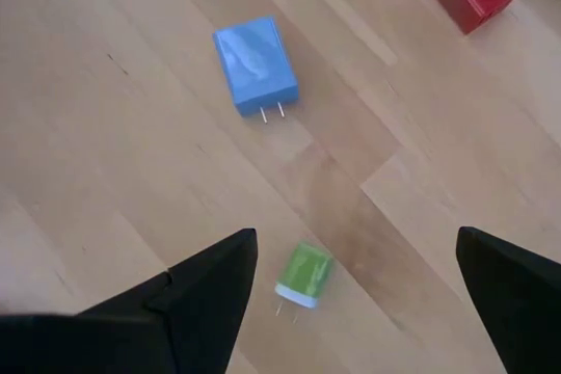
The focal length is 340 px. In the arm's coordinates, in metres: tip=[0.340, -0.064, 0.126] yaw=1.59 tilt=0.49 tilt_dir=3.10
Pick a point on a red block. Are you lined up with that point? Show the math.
Red block: at (471, 17)
Where the gripper would land: (337, 235)
Error right in the image ≈ 0.101 m
Error up in the image ≈ 0.166 m
Image right, in the arm's axes = (cos(yaw), sin(yaw)) = (cos(1.59), sin(1.59)) = (-0.019, 1.000)
Image up, in the arm's axes = (-sin(yaw), cos(yaw)) = (-1.000, -0.019)
Move = error right × image right + error up × image up = 0.101 × (-0.019, 1.000) + 0.166 × (-1.000, -0.019) = (-0.168, 0.098) m
Goal = tip + move = (0.340, -0.064) + (-0.168, 0.098) = (0.172, 0.034) m
Distance to move = √((-0.168)² + 0.098²) = 0.194 m
Lined up (within 0.02 m)? 0.194 ≥ 0.02, so no
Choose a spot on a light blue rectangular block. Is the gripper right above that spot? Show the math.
Light blue rectangular block: at (263, 84)
Where the gripper would land: (337, 235)
Error right in the image ≈ -0.053 m
Error up in the image ≈ 0.101 m
Image right, in the arm's axes = (cos(yaw), sin(yaw)) = (cos(1.59), sin(1.59)) = (-0.019, 1.000)
Image up, in the arm's axes = (-sin(yaw), cos(yaw)) = (-1.000, -0.019)
Move = error right × image right + error up × image up = -0.053 × (-0.019, 1.000) + 0.101 × (-1.000, -0.019) = (-0.100, -0.055) m
Goal = tip + move = (0.340, -0.064) + (-0.100, -0.055) = (0.240, -0.119) m
Distance to move = √((-0.100)² + (-0.055)²) = 0.114 m
Lined up (within 0.02 m)? 0.114 ≥ 0.02, so no
